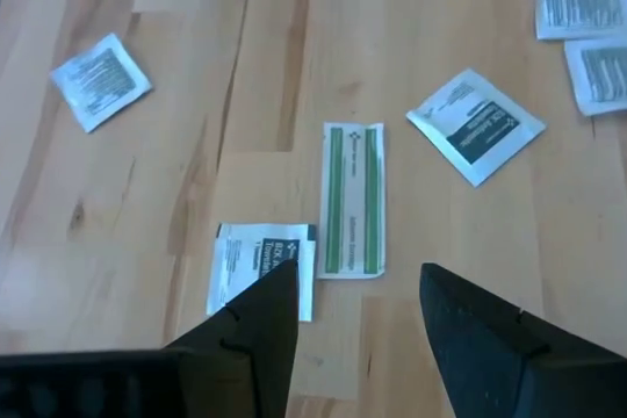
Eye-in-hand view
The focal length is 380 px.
If the camera image is displayed rotated a half-turn, which side, left or right, would the square packet at (626, 73) be on relative to the white packet at (480, 128)? Answer: Left
Turn this picture upside down. Is the green strip at (334, 164) then on the left or right of the white packet at (480, 128)? Answer: Right
Someone faces the lens and wants the square packet at (626, 73). Starting from the green strip at (334, 164), which way should they reach, their right or left? Answer: Left
Which of the green-and-white strip at (353, 189) or the square packet at (626, 73) sits with a smaller gap to the image's upper border? Answer: The square packet
